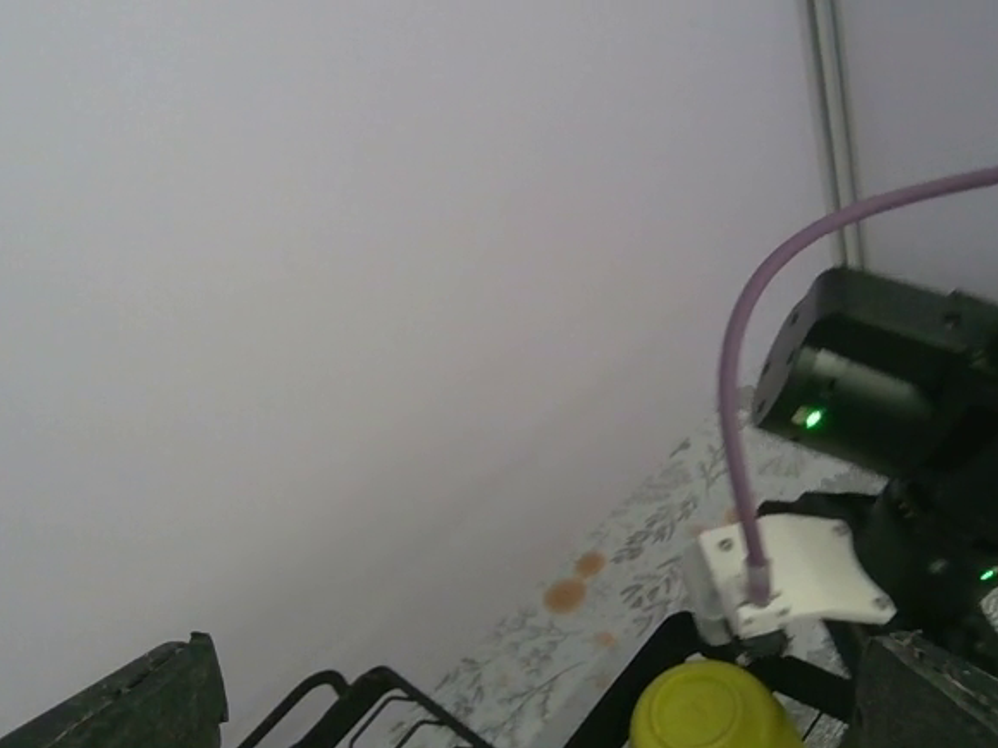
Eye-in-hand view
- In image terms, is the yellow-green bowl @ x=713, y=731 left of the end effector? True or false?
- False.
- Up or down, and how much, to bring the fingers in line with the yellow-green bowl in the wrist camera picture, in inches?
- It's 11.6in down.
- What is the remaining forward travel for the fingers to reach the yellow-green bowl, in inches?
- Approximately 10.1in.
